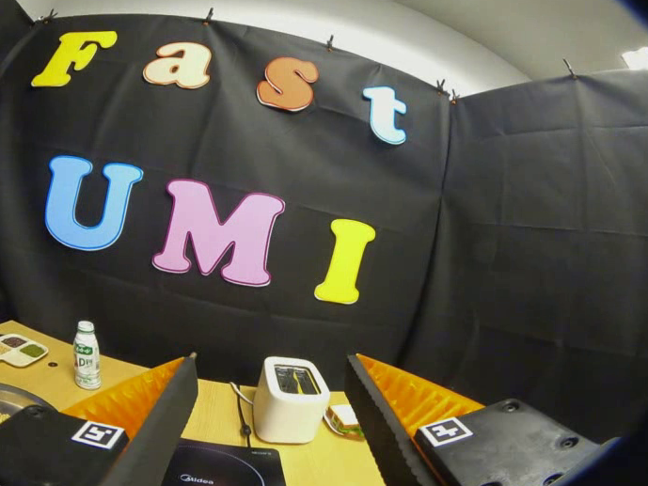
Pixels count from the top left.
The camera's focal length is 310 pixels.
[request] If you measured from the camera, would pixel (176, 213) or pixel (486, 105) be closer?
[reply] For pixel (176, 213) versus pixel (486, 105), closer to the camera is pixel (176, 213).
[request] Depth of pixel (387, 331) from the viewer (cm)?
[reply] Measured from the camera, pixel (387, 331) is 113.3 centimetres away.
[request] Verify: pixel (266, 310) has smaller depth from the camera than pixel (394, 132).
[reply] yes
